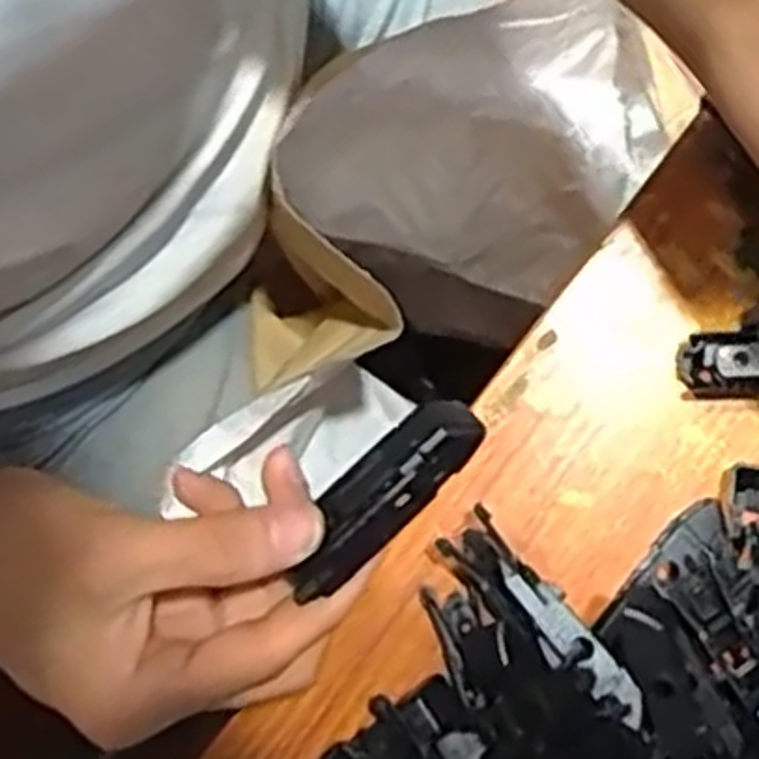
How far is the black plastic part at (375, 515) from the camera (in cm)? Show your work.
Opposite edges: (290, 584), (466, 407)
Physical size ≈ 6.9 cm
Size in pixels = sqrt((466 - 290)^2 + (584 - 407)^2) = 250 px
Focal length ≈ 1130 px
Depth = focal length * physical size / size in pixels = 1130 * 6.9 / 250 = 31.2 cm
